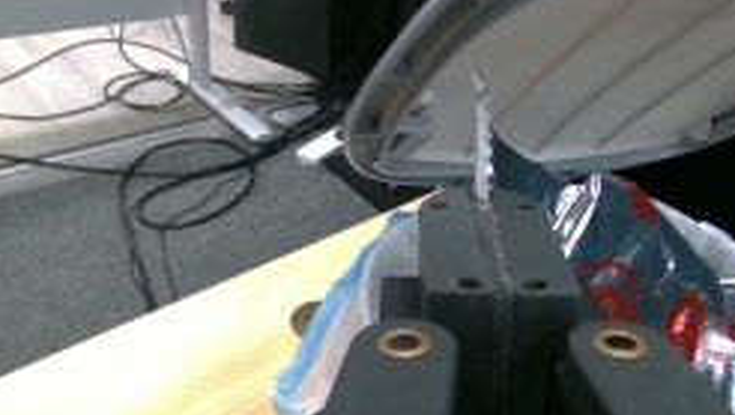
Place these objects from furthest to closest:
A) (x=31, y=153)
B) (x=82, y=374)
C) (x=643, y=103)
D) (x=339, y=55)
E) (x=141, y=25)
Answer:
1. (x=141, y=25)
2. (x=339, y=55)
3. (x=31, y=153)
4. (x=82, y=374)
5. (x=643, y=103)

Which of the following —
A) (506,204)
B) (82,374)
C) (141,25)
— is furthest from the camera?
(141,25)

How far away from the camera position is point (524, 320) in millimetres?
84

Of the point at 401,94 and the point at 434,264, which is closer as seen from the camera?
the point at 434,264

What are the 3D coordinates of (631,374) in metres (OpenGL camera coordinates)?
(0.029, -0.018, -0.067)

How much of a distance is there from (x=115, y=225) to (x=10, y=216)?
0.229m

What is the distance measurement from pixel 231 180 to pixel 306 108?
0.468m

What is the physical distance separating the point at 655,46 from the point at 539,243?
0.427ft

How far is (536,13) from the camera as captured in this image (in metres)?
0.160

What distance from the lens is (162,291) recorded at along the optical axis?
143.6 centimetres

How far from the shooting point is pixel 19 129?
1872mm

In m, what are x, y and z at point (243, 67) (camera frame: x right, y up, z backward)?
(-0.421, 0.484, -2.345)

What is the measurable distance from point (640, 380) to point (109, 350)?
19.42 inches

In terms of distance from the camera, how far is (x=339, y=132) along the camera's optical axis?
6.633 feet

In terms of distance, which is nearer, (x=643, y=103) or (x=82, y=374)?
(x=643, y=103)

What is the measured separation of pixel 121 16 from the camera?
6.211 feet

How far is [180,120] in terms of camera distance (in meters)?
1.997

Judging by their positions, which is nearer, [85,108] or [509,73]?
[509,73]

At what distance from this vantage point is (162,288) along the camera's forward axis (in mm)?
1447

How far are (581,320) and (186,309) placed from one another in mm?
492

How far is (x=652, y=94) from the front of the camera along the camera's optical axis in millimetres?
235

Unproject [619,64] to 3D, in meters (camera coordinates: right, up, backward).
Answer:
(0.082, 0.047, -0.206)

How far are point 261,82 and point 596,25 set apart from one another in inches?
85.00
